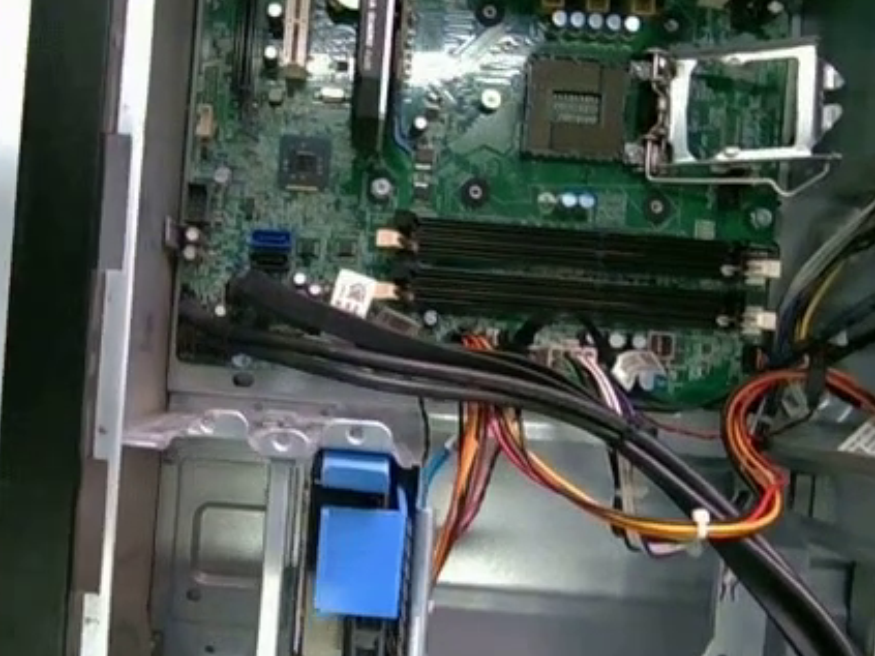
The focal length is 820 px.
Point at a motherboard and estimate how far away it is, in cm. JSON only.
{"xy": [487, 106], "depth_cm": 33.5}
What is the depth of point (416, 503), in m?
0.212
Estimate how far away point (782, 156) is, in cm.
31.3
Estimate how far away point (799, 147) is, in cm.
31.2
